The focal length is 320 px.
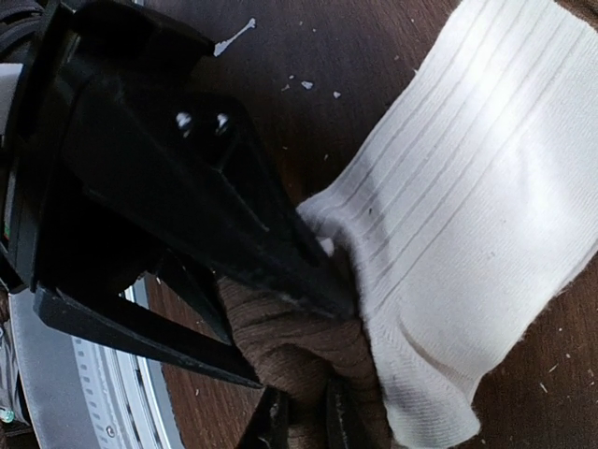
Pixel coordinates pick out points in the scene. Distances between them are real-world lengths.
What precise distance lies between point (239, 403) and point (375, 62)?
0.154 m

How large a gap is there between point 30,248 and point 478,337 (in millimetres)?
129

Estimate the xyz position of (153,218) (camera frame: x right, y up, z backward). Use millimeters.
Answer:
(-31, 1, -60)

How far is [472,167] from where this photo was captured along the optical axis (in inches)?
3.36

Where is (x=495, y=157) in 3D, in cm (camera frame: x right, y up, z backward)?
(5.7, 1.9, -8.1)

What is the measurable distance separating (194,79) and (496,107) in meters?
0.150

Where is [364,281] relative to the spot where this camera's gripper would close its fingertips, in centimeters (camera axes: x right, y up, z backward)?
(1.8, 3.6, -0.7)

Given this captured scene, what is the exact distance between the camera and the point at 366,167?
0.104 meters

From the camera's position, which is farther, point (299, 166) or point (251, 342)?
point (299, 166)

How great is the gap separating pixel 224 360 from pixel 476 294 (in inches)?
3.08

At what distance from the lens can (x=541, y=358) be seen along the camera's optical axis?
7.2cm

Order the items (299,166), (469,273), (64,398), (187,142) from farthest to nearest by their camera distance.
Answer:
(64,398), (299,166), (469,273), (187,142)

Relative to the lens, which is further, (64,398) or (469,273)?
(64,398)

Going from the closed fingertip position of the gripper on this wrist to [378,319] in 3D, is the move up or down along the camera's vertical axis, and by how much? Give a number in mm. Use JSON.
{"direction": "up", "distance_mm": 24}

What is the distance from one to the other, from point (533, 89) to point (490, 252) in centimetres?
5.3

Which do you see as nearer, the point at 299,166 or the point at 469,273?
the point at 469,273

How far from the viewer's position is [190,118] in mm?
76

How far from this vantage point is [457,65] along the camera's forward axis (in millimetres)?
89

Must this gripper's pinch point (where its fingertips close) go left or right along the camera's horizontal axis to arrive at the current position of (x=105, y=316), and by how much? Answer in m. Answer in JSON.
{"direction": "left", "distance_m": 0.057}

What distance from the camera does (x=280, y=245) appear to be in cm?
7.5

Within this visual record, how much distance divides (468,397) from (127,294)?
185mm

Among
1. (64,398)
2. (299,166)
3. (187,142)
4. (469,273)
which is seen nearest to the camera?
(187,142)

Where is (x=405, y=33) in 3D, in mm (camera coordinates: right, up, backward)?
(39, 72, -102)

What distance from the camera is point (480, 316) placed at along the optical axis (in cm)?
8.0

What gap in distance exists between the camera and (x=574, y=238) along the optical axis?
6.7cm

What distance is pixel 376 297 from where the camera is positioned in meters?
0.096

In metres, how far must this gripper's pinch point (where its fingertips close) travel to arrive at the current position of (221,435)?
0.077
